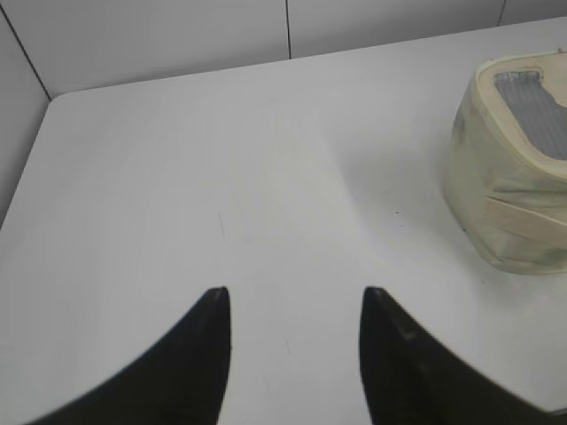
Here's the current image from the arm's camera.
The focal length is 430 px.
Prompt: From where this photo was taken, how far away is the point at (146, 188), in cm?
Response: Approximately 51.9 centimeters.

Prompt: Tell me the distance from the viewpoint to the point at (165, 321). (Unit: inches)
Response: Roughly 15.7 inches.

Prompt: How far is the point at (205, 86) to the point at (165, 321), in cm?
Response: approx 38.5 centimeters

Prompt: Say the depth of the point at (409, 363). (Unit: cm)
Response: 8.0 centimeters.

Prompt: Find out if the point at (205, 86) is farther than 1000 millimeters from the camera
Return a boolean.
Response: False

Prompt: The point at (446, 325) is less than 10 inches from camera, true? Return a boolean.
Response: False

